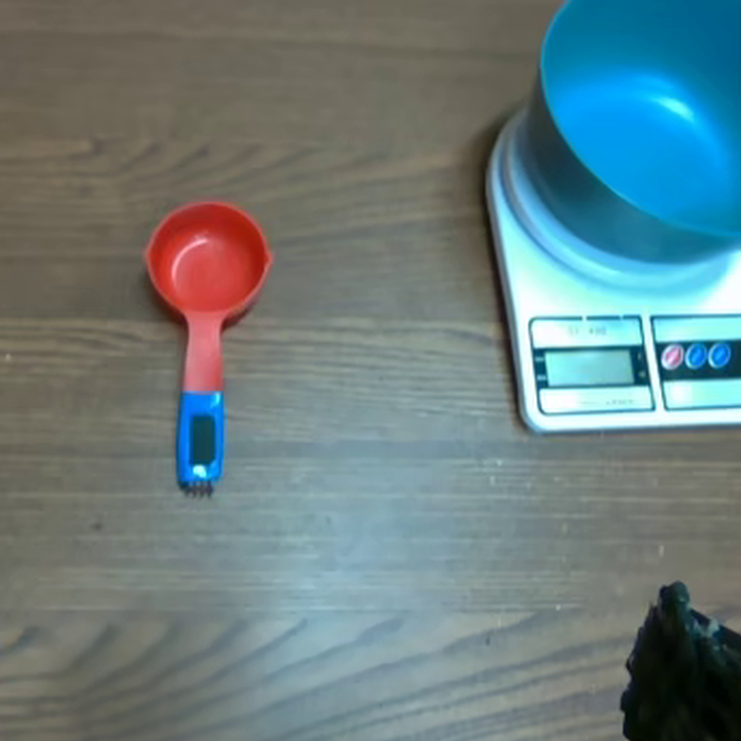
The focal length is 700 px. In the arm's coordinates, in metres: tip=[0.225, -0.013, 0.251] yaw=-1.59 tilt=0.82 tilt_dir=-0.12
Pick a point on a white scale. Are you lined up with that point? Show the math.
White scale: pixel (641, 336)
Going straight down, the gripper lands at: (252, 643)
Offset right in the picture: about 0.211 m
Offset up in the picture: about 0.164 m
Picture right, in the arm's axes = (cos(yaw), sin(yaw)) = (cos(-1.59), sin(-1.59)) = (-0.019, -1.000)
Picture up, in the arm's axes = (-sin(yaw), cos(yaw)) = (1.000, -0.019)
Move = offset right * picture right + offset up * picture up = 0.211 * (-0.019, -1.000) + 0.164 * (1.000, -0.019) = (0.160, -0.214) m
Goal = tip + move = (0.225, -0.013) + (0.160, -0.214) = (0.385, -0.227) m
Length of the move = sqrt(0.160^2 + (-0.214)^2) = 0.267 m
Lined up (within 0.02 m)? 0.267 >= 0.02, so no
